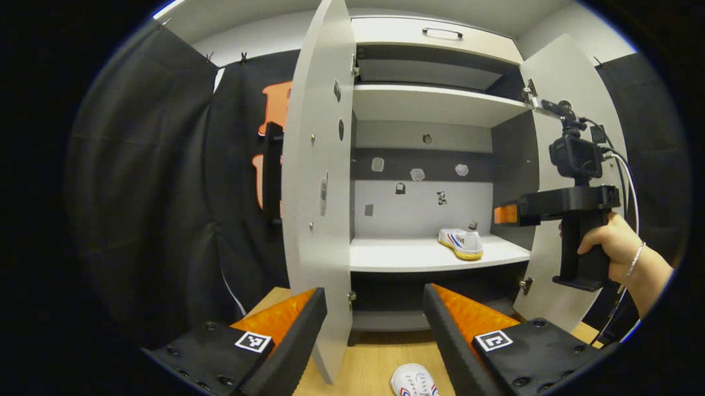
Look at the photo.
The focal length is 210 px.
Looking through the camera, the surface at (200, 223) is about 748mm away.
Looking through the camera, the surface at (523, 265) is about 390mm away.
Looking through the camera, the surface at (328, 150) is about 275mm away.
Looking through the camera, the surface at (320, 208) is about 252mm away.
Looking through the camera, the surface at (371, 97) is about 447mm away.
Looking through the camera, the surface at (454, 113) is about 495mm away.
